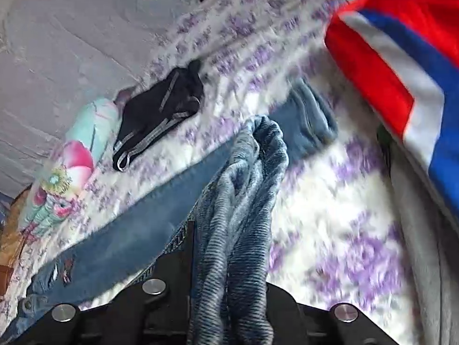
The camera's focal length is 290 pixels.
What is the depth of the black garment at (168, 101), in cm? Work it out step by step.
True span ≈ 25.2 cm
Opposite edges: (114, 145), (199, 77)
Span in pixels = √((199 − 114)² + (145 − 77)²) = 109 px
Distance = focal length × true span ÷ span in pixels = 290 × 25.2 ÷ 109 = 67.0 cm
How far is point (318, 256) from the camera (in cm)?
18.2
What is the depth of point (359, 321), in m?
0.062
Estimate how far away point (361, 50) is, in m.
0.221
